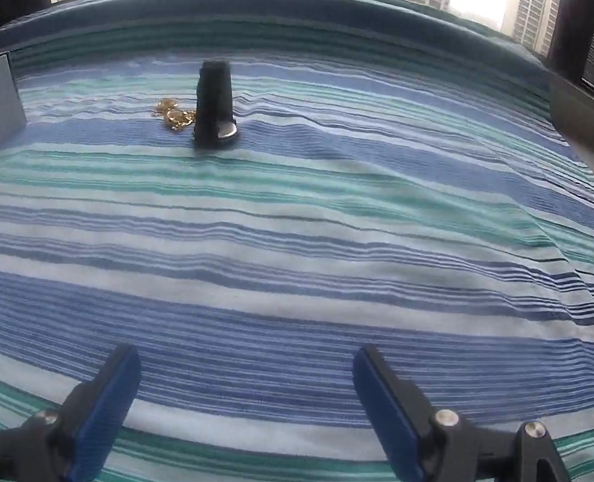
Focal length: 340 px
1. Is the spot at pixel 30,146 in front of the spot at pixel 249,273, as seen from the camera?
no
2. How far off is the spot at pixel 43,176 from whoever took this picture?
0.216 m from the camera.
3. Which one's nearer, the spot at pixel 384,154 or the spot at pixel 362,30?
Closer: the spot at pixel 384,154
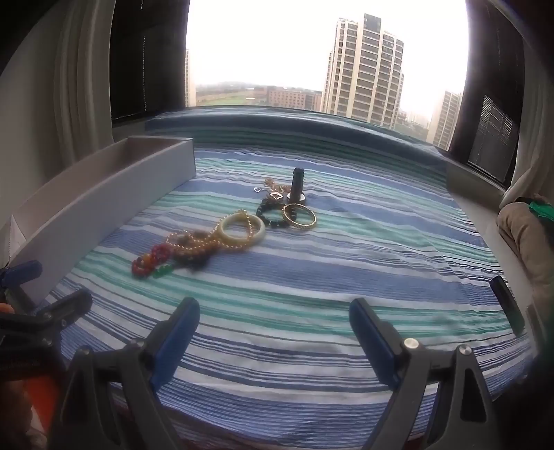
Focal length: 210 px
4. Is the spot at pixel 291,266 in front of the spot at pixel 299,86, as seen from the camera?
yes
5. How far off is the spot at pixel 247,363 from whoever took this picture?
0.196 m from the camera.
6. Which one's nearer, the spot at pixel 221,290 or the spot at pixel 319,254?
Closer: the spot at pixel 221,290
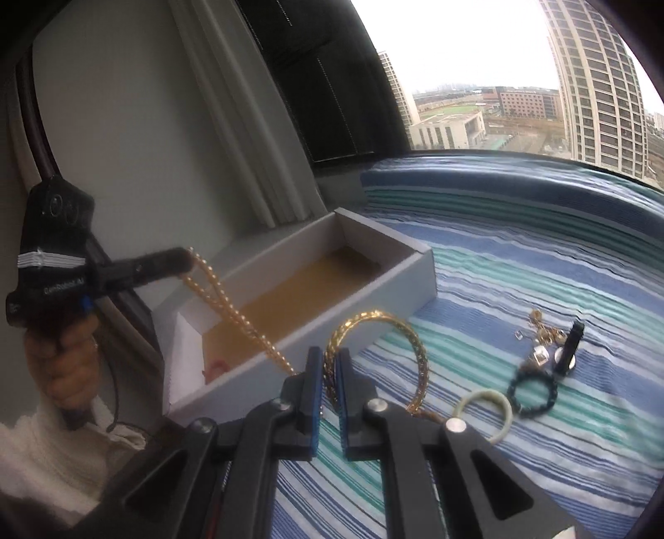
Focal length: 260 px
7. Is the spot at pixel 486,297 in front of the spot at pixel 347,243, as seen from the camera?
yes
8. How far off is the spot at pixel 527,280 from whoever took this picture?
0.361 m from the camera.
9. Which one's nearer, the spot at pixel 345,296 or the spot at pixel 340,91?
Closer: the spot at pixel 345,296
